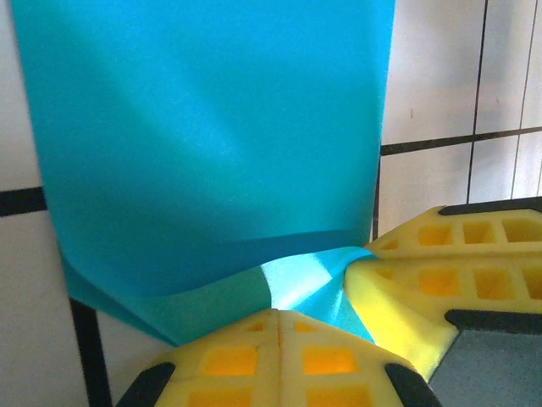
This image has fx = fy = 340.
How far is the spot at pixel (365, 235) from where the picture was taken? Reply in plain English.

4.7 inches from the camera.

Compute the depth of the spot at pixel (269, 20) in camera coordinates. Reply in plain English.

The spot at pixel (269, 20) sits about 3.1 inches away.

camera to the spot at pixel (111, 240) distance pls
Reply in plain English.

Depth: 2.5 inches.

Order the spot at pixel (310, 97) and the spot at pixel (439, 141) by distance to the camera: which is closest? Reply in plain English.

the spot at pixel (310, 97)

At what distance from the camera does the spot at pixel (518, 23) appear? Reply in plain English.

Approximately 8.3 inches.

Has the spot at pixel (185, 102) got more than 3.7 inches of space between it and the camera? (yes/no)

no

